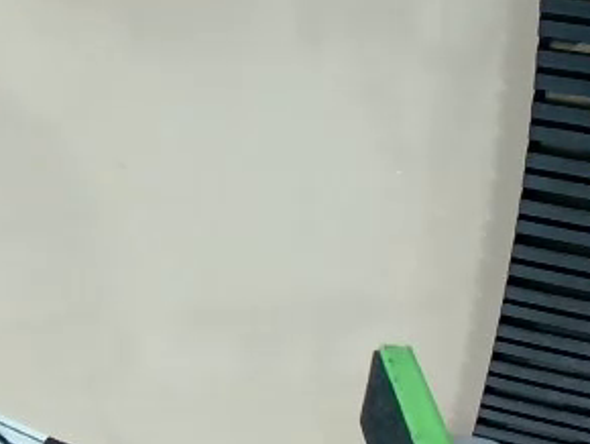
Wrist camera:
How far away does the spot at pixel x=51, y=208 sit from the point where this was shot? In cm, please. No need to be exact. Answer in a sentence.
The camera is 34cm from the spot at pixel x=51, y=208.
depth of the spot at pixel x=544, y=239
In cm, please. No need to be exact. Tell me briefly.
23cm from the camera.
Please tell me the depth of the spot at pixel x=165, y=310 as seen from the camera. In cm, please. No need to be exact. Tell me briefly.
Roughly 34cm from the viewpoint.
